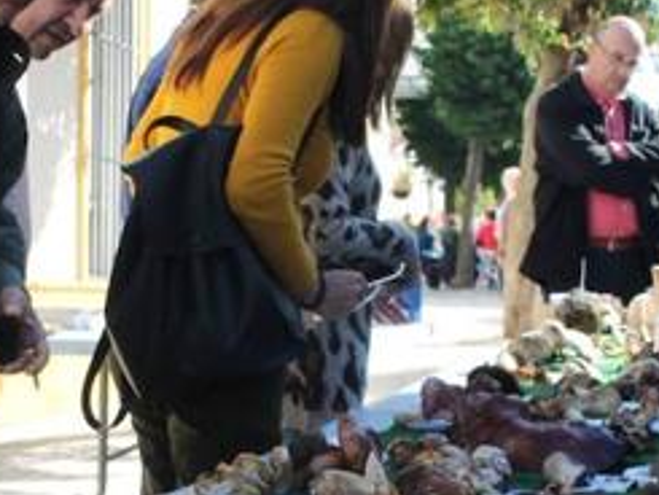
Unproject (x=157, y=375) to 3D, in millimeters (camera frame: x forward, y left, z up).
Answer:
(3126, 304, -225)

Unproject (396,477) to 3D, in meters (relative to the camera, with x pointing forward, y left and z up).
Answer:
(2.66, -0.10, -0.35)

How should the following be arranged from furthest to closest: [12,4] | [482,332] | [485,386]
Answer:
[482,332] → [485,386] → [12,4]

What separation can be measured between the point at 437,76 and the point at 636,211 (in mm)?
34276

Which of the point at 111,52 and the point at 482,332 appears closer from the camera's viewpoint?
the point at 111,52

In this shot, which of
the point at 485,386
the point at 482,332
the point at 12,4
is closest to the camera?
the point at 12,4

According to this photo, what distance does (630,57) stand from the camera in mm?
6348

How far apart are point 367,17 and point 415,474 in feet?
2.99

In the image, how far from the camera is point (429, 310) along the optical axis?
26.0 metres

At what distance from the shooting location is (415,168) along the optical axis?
5135 cm

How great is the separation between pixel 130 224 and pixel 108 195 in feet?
31.2

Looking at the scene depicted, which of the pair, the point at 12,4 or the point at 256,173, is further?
the point at 256,173

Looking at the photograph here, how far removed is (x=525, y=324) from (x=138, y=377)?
26.6 feet

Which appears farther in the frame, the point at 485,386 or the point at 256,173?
the point at 485,386

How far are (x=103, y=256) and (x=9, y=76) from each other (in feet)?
32.6

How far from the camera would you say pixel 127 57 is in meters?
13.1

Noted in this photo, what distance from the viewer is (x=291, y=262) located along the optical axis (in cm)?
311

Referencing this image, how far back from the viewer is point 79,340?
24.1 ft

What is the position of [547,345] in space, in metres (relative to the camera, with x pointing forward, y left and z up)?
(4.92, -0.60, -0.27)

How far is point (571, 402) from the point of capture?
3.71 metres

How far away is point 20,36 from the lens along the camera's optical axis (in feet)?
8.76

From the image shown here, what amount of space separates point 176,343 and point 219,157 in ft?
1.08

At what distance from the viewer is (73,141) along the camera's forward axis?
467 inches
